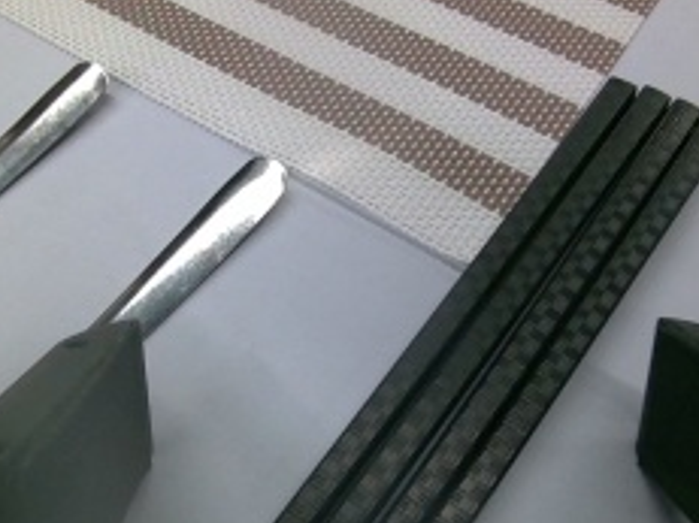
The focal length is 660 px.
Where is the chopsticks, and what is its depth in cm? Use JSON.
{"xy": [543, 243], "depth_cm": 11.4}
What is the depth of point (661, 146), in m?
0.123
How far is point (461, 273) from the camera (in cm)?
11.7
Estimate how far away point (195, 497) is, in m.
0.099
